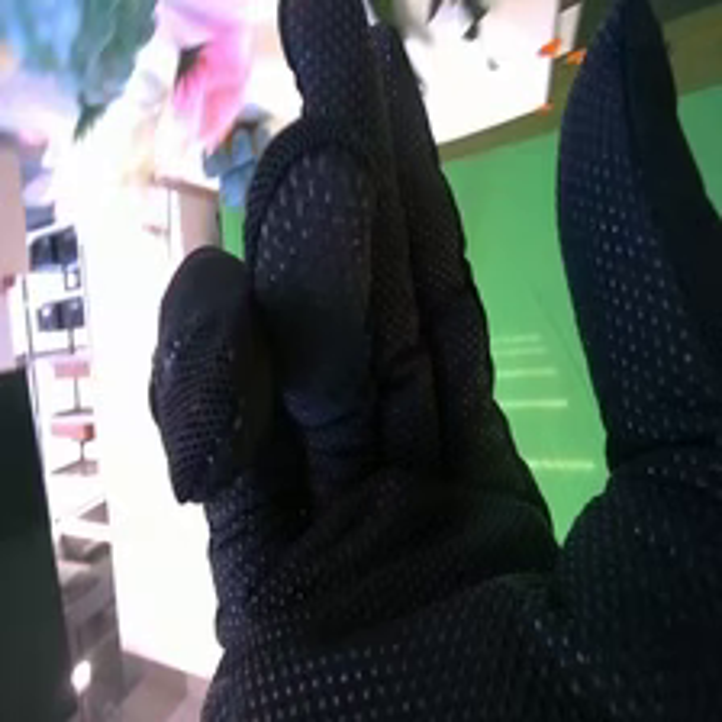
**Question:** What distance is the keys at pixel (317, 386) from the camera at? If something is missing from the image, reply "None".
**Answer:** None

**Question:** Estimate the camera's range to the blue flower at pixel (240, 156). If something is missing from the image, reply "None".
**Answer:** The distance from the camera to the blue flower at pixel (240, 156) is 0.7 feet.

